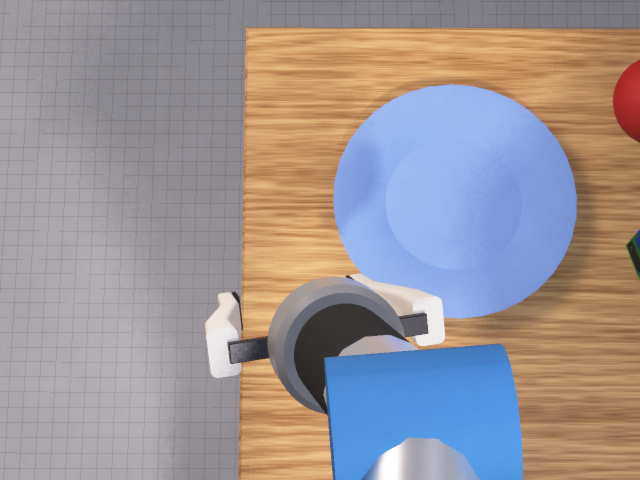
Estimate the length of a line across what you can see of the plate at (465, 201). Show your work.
Real size ≈ 17.5 cm
Edges: (349, 142), (564, 252)
Apparent size = √((564 − 349)² + (252 − 142)²) = 242 px
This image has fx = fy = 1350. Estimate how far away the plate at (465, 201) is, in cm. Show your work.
Distance = focal length × real size / apparent size = 1350 × 17.5 / 242 = 97.6 cm
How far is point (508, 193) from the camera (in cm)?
99.1
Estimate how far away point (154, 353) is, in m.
1.636
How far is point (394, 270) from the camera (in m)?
0.969
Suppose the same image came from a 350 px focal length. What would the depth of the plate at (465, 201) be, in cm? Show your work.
Distance = focal length × real size / apparent size = 350 × 17.5 / 242 = 25.3 cm
